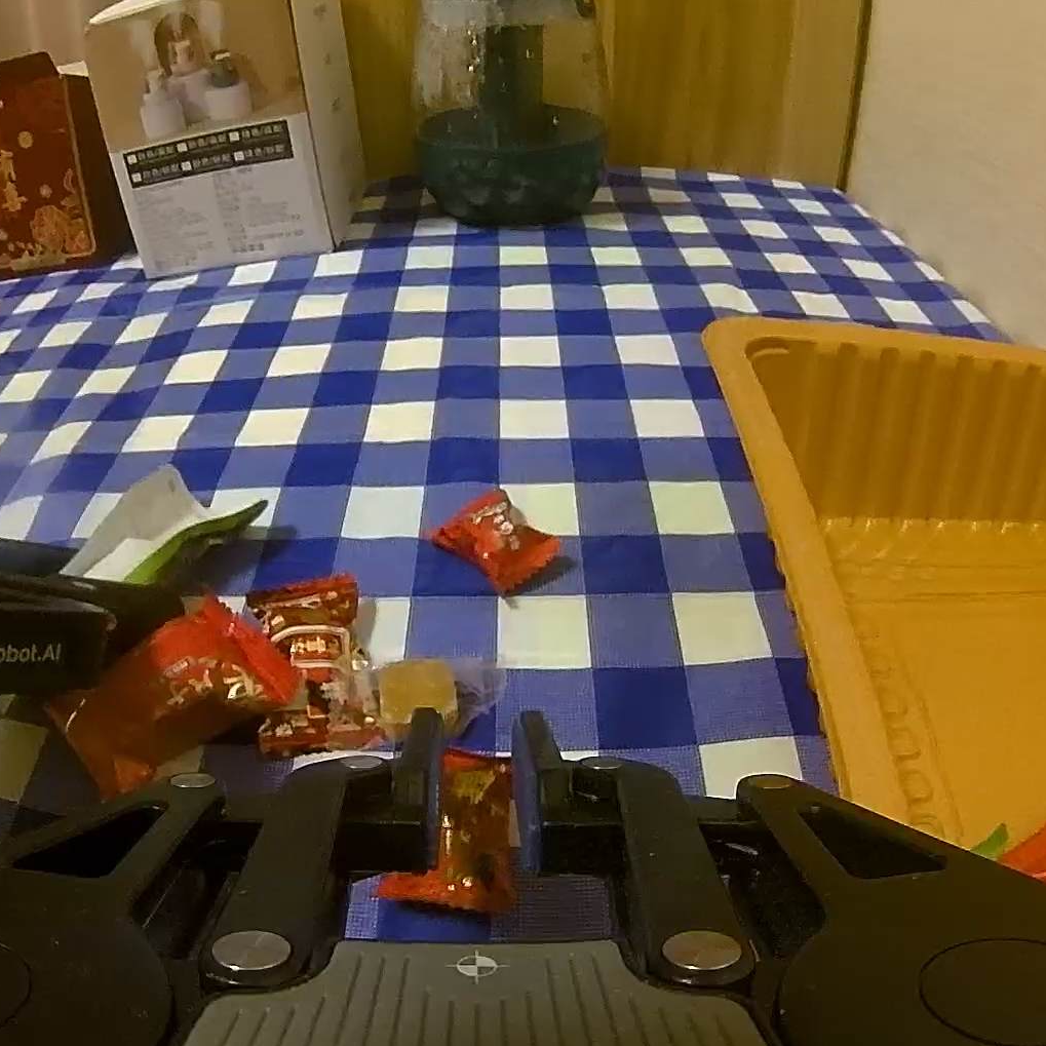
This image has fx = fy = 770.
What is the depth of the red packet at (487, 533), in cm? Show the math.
True size ≈ 3.2 cm
Endpoints: (461, 510), (534, 575)
Size in pixels = √((534 - 461)² + (575 - 510)²) = 98 px
Distance = focal length × true size / size in pixels = 770 × 3.2 / 98 = 25.1 cm
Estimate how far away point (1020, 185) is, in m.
0.321
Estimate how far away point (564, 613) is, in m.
0.234
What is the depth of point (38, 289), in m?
0.456
